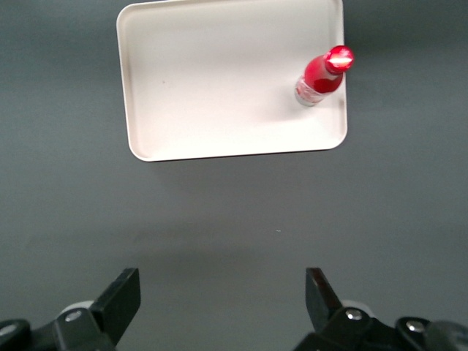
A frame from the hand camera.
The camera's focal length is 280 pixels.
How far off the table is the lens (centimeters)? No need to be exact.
about 50 cm
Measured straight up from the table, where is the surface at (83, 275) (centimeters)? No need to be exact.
about 0 cm
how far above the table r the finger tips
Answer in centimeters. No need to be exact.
about 35 cm
